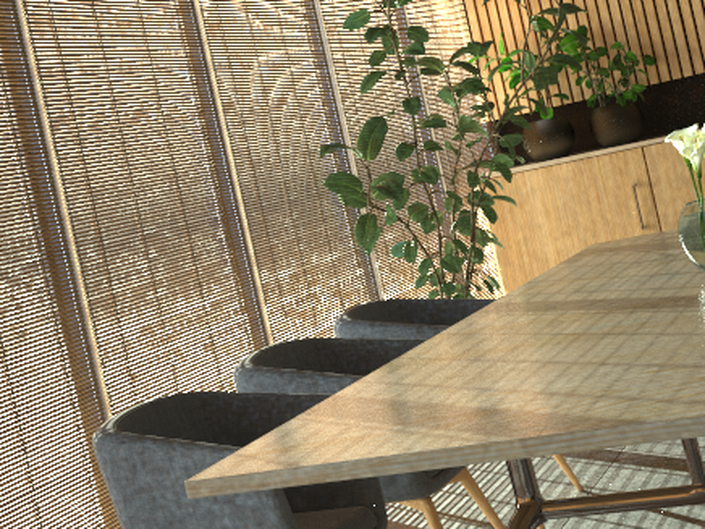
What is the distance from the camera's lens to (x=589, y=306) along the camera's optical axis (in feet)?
14.8

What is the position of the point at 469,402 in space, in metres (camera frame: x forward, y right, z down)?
(3.29, 0.26, 0.31)

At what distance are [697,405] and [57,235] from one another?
10.5 feet

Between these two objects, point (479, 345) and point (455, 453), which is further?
point (479, 345)

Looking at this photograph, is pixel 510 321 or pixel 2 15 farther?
pixel 2 15

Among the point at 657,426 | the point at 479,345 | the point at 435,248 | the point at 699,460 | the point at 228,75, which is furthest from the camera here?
the point at 435,248

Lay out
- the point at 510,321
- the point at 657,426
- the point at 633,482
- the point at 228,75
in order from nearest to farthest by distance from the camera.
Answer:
the point at 657,426, the point at 510,321, the point at 633,482, the point at 228,75

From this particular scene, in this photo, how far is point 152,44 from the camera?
630 cm

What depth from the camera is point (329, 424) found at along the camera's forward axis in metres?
3.39

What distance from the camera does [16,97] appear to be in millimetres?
5294

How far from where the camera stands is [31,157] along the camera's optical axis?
17.5ft

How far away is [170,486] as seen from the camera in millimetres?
3970

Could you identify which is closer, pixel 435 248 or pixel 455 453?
pixel 455 453

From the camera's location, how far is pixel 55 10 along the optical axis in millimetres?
5632

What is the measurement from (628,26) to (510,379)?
724 cm

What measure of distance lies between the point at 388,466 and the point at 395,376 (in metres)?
1.04

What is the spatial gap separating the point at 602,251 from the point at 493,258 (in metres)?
4.01

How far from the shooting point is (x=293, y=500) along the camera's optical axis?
448 centimetres

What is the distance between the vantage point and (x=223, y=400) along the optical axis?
14.9 ft

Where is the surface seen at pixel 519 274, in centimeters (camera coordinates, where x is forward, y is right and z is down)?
(1020, 118, 6)

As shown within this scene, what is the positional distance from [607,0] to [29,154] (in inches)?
239

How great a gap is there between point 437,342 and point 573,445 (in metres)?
1.70

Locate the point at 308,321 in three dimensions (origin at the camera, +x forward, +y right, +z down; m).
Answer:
(7.28, -0.23, 0.28)
